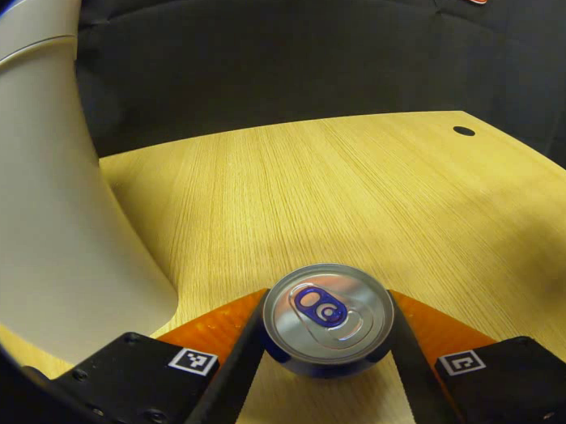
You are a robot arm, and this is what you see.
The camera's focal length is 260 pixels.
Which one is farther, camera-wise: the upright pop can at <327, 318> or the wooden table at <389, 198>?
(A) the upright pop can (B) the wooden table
(B)
